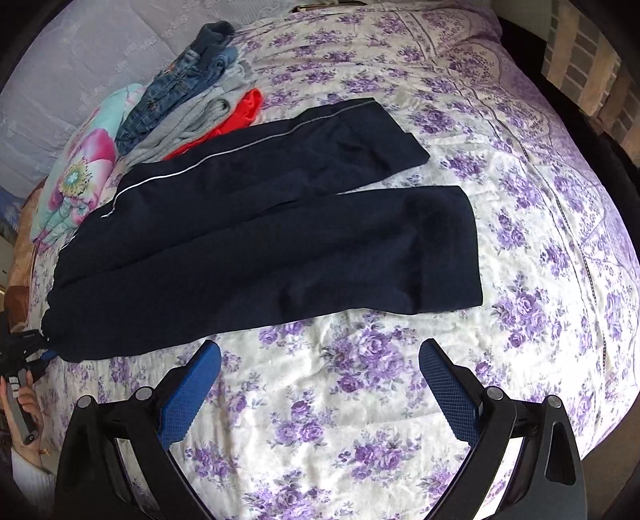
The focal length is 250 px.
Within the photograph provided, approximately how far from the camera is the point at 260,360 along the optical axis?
206 mm

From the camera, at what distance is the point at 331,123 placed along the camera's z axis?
29.1 centimetres

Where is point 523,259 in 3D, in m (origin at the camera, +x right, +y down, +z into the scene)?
(0.212, -0.014, 0.194)

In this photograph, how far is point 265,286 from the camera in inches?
8.39

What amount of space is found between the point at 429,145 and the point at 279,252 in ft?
0.768

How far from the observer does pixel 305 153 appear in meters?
0.277

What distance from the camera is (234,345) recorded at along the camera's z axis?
0.213 meters

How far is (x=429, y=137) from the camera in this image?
0.882 ft

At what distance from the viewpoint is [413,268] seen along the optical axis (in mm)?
204

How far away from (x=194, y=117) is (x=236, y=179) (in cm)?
13.9

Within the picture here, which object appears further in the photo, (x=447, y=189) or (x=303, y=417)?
(x=447, y=189)

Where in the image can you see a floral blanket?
(80, 172)

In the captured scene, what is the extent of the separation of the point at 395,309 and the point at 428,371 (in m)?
0.105

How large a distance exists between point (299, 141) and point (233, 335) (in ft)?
0.808

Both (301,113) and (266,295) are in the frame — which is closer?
(266,295)

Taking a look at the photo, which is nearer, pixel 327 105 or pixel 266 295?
pixel 266 295

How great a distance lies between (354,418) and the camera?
0.177 meters

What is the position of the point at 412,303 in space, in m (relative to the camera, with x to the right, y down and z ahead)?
(0.079, 0.027, 0.200)
